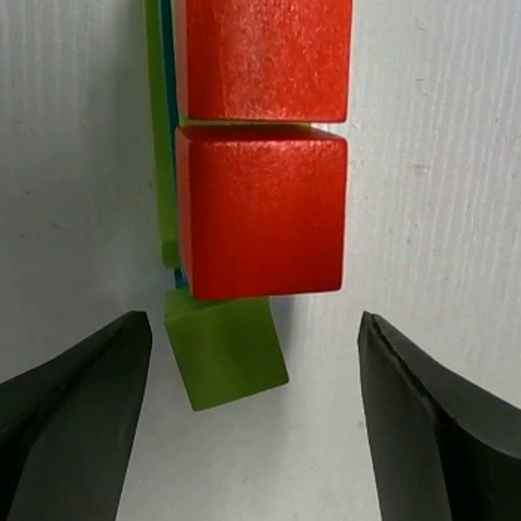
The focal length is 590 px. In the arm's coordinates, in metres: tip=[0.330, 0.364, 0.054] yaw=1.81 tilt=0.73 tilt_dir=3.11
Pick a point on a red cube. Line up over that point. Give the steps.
Red cube: pixel (263, 0)
Going straight down, the gripper lands at: (253, 327)
Offset right in the image ≈ -0.009 m
Offset up in the image ≈ 0.064 m
Image right, in the arm's axes = (cos(yaw), sin(yaw)) = (cos(1.81), sin(1.81)) = (-0.237, 0.972)
Image up, in the arm's axes = (-sin(yaw), cos(yaw)) = (-0.972, -0.237)
Move = offset right × image right + offset up × image up = -0.009 × (-0.237, 0.972) + 0.064 × (-0.972, -0.237) = (-0.060, -0.024) m
New position = tip + move = (0.330, 0.364) + (-0.060, -0.024) = (0.270, 0.340) m
Length of the move = √((-0.060)² + (-0.024)²) = 0.065 m
Lined up to begin with (within 0.02 m)? 0.065 ≥ 0.02, so no
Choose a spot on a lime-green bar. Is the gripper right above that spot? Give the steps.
Lime-green bar: pixel (166, 260)
Going straight down, the gripper lands at: (253, 327)
Offset right in the image ≈ -0.020 m
Offset up in the image ≈ 0.015 m
Image right, in the arm's axes = (cos(yaw), sin(yaw)) = (cos(1.81), sin(1.81)) = (-0.237, 0.972)
Image up, in the arm's axes = (-sin(yaw), cos(yaw)) = (-0.972, -0.237)
Move = offset right × image right + offset up × image up = -0.020 × (-0.237, 0.972) + 0.015 × (-0.972, -0.237) = (-0.010, -0.023) m
New position = tip + move = (0.330, 0.364) + (-0.010, -0.023) = (0.320, 0.341) m
Length of the move = √((-0.010)² + (-0.023)²) = 0.025 m
Lined up (within 0.02 m)? 0.025 ≥ 0.02, so no
